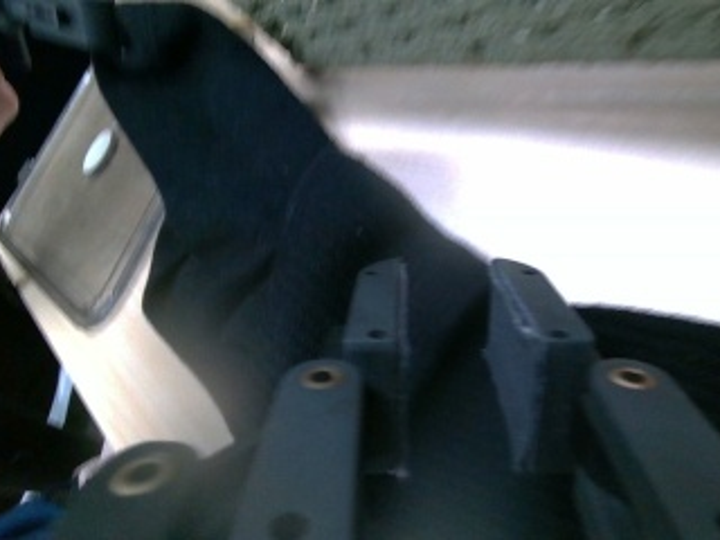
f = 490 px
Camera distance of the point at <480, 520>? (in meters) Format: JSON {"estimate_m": 0.085}
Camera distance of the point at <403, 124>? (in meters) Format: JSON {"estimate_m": 0.183}
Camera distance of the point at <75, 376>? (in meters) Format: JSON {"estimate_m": 0.278}
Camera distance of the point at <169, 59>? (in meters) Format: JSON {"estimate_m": 0.252}
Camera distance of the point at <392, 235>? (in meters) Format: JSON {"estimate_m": 0.147}
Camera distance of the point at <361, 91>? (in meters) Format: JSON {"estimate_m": 0.208}
